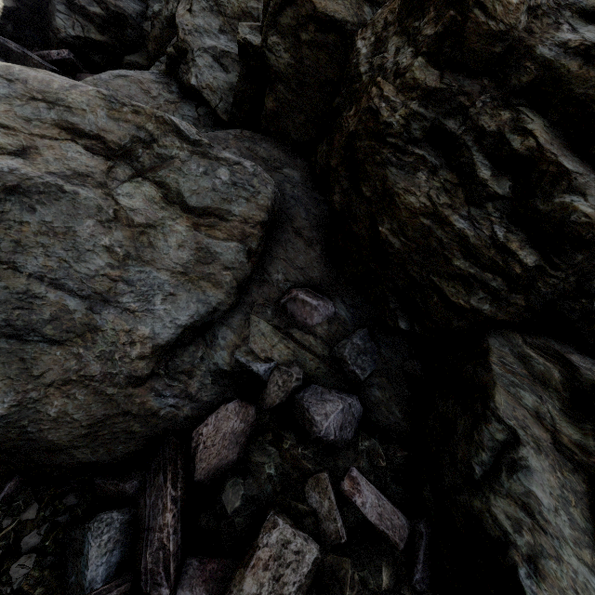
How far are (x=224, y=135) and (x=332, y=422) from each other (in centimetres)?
491

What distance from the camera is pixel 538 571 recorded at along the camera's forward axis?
1853 mm

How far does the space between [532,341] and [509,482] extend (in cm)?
133

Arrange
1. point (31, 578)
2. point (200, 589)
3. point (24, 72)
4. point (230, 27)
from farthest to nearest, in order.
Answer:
point (230, 27)
point (24, 72)
point (31, 578)
point (200, 589)

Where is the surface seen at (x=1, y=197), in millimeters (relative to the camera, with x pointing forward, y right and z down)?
(2498, -2486, -839)

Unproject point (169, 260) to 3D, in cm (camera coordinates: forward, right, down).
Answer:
(315, -135, -39)

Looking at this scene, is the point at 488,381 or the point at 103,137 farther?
the point at 103,137

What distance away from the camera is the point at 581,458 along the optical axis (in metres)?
2.27

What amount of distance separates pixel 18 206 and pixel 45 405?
175 centimetres

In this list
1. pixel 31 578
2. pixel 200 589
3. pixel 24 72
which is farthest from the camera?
pixel 24 72

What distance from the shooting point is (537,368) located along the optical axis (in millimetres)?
2697

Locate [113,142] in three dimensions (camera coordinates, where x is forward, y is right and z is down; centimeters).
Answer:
(297, -184, -155)

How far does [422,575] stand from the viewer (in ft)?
8.34

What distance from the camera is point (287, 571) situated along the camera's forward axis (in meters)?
2.23

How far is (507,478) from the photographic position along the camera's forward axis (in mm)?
2262

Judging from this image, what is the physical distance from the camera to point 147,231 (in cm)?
304

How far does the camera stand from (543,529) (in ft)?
6.53

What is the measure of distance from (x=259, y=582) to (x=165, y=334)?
2219mm

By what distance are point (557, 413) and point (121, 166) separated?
459 cm

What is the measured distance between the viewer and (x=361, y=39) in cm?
384

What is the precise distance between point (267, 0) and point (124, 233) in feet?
15.4

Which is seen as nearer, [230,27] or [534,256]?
[534,256]

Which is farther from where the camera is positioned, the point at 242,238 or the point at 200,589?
the point at 242,238
